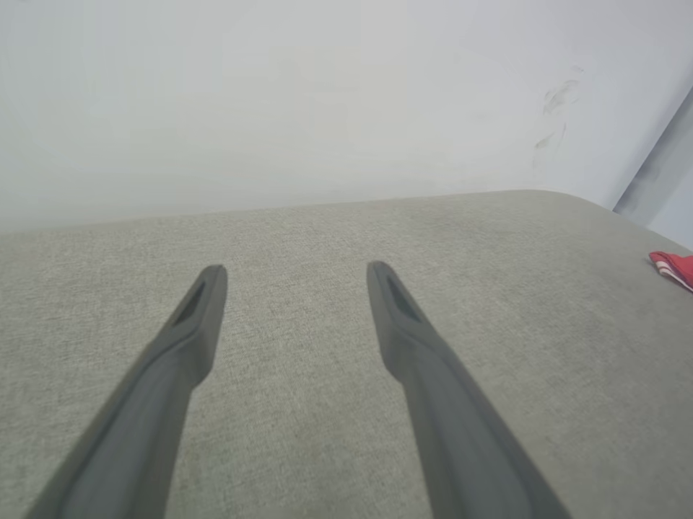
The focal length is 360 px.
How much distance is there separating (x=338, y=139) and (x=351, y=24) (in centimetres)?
14.9

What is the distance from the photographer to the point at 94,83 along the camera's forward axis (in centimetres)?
34.5

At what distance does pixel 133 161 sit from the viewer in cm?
40.9

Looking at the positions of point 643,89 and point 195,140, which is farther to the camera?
point 643,89

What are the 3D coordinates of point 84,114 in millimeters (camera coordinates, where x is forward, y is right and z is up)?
(357, -289, 160)

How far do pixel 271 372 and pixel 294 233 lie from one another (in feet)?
0.500

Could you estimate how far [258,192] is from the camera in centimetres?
51.3

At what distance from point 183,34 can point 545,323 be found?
442mm

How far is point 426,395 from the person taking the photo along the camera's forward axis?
7.1 centimetres

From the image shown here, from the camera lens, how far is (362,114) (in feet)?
1.711

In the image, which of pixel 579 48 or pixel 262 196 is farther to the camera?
pixel 579 48

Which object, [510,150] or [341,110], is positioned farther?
[510,150]

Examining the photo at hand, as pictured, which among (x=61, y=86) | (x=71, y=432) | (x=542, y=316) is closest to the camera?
(x=71, y=432)

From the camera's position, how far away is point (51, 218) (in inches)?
15.72

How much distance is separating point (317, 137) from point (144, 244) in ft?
1.032

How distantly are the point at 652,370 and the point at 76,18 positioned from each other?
0.567m

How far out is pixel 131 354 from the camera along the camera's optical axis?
0.183m

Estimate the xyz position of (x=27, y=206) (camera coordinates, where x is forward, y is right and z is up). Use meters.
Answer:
(0.379, -0.378, 0.063)

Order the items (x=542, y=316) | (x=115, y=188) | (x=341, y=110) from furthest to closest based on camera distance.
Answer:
(x=341, y=110) > (x=115, y=188) > (x=542, y=316)

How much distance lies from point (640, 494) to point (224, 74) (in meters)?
0.495

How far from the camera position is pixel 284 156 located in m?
0.500

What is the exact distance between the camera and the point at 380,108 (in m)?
0.530

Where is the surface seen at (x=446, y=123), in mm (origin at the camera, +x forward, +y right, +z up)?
(606, 166, 230)
